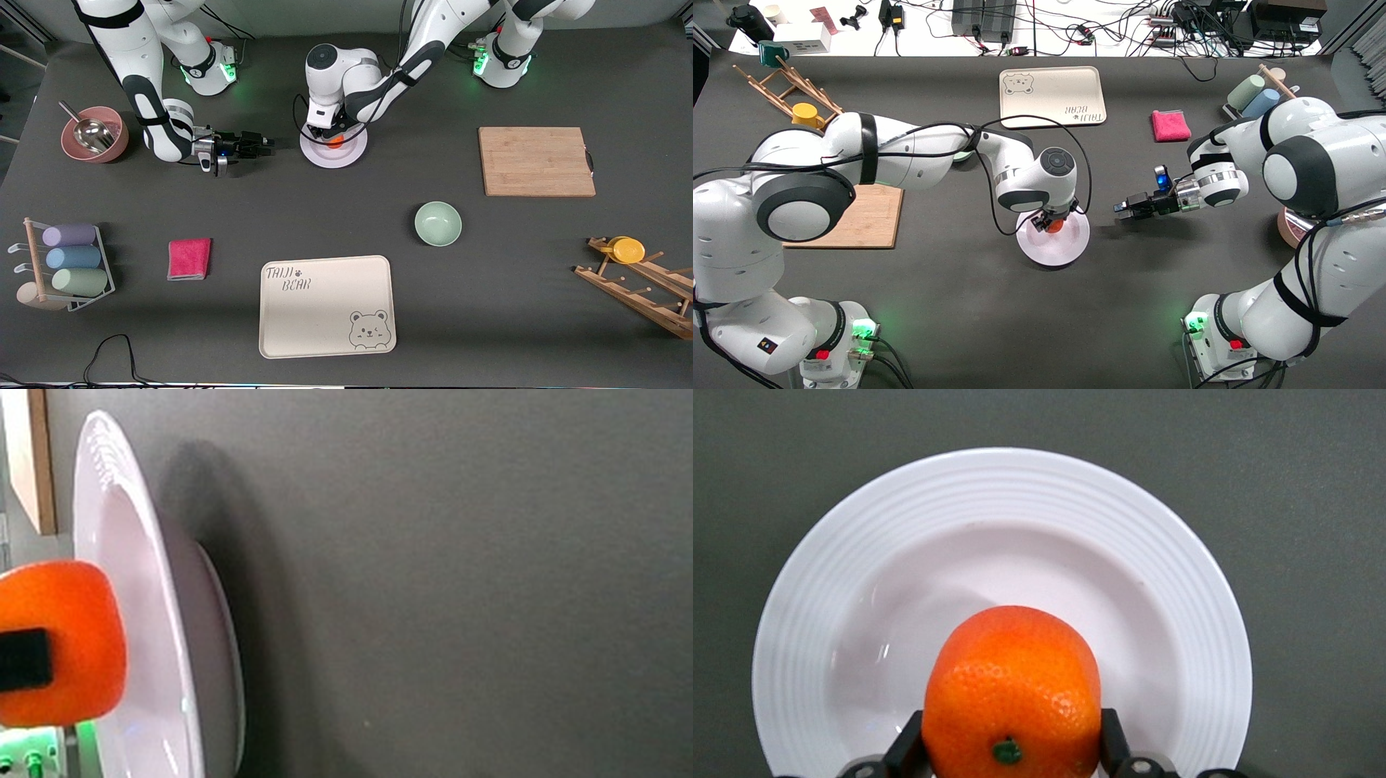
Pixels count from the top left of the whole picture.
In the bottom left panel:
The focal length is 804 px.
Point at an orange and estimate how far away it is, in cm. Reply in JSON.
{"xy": [56, 644], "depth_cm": 32.9}
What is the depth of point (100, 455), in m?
0.35
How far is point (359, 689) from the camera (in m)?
0.22
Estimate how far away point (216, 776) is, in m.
0.28
